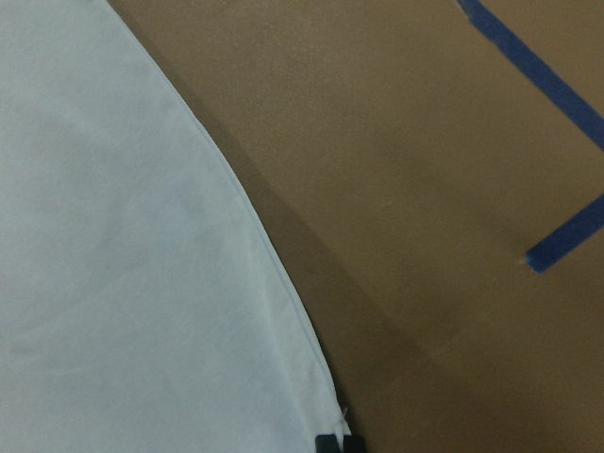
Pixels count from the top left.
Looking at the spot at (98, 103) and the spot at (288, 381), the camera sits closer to the spot at (288, 381).
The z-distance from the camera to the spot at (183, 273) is 207mm.
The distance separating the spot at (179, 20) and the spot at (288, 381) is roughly 195mm.
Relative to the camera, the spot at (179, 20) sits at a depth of 237mm.
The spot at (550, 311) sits 176mm from the camera.
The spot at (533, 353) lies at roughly 174mm from the camera.
